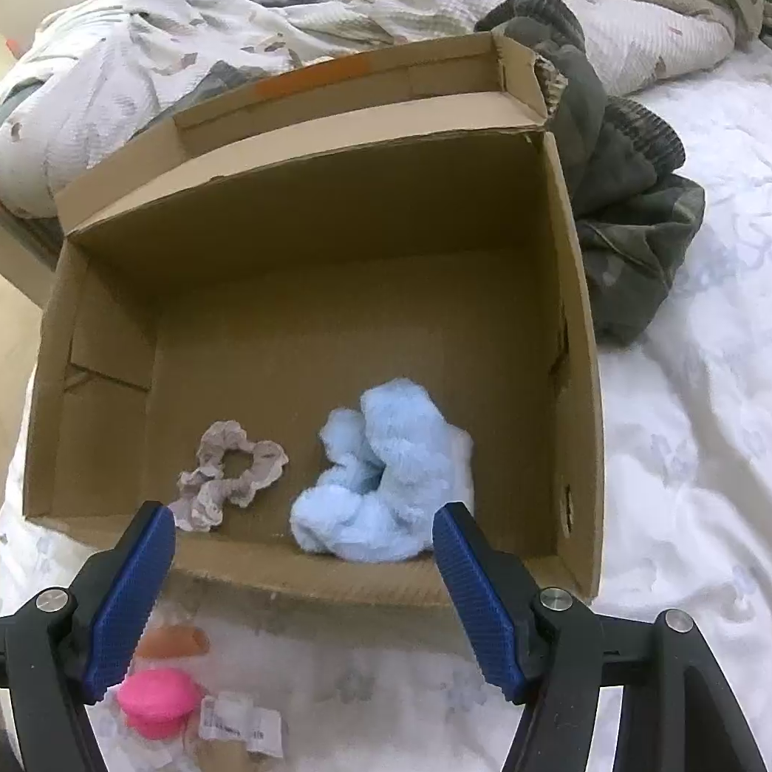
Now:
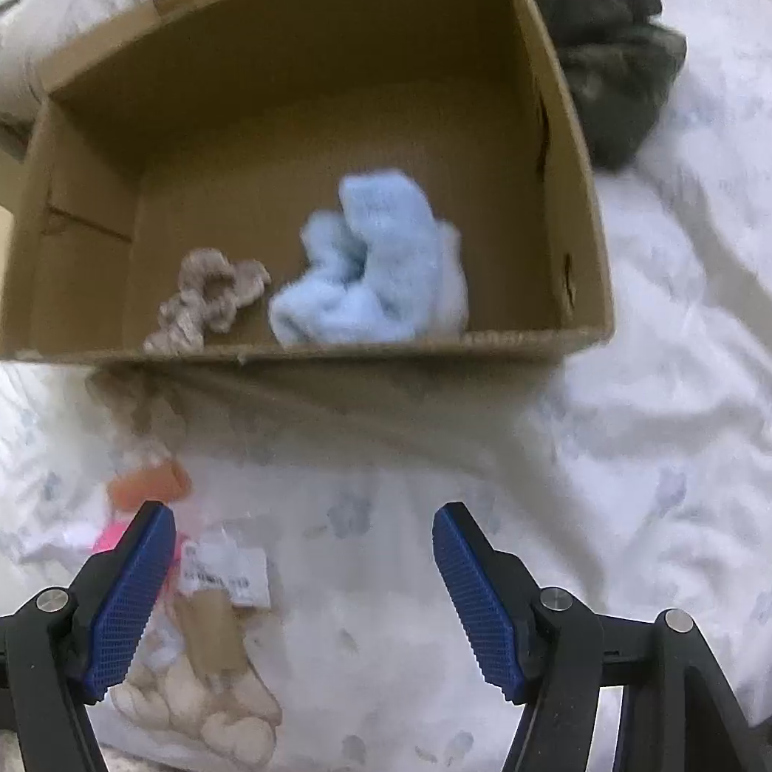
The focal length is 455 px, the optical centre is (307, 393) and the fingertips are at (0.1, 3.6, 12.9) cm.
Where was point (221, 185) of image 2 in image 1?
[241, 349]
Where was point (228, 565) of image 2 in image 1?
[245, 721]
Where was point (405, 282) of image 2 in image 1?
[419, 505]
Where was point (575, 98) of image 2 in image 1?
[595, 302]
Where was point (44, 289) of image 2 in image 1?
[66, 450]
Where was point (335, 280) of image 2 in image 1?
[352, 488]
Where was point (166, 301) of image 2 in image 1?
[186, 472]
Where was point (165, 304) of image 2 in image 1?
[185, 474]
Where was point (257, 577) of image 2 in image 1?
[271, 732]
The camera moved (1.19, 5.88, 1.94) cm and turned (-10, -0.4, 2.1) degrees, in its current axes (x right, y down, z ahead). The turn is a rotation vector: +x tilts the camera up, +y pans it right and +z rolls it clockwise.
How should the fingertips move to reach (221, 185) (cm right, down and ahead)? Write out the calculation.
Same point in image 1: (241, 349)
Lens distortion: too large to triangulate
Estimated depth ≈ 27.5 cm
Right of the camera ≈ -5.6 cm
Down from the camera ≈ -13.8 cm
Offset = (right, down, depth) - fingertips = (-5.6, -13.8, 27.5) - (0.1, 3.6, 12.9) = (-5.7, -17.4, 14.6) cm
Between the fingers? no
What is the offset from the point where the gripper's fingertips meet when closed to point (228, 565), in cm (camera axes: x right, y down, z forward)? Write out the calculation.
Same point in image 1: (245, 721)
Lens distortion: too large to triangulate
Estimated depth ≈ 20.9 cm
Right of the camera ≈ -3.9 cm
Down from the camera ≈ 8.4 cm
Offset = (right, down, depth) - fingertips = (-3.9, 8.4, 20.9) - (0.1, 3.6, 12.9) = (-4.0, 4.8, 8.0) cm
Between the fingers? no
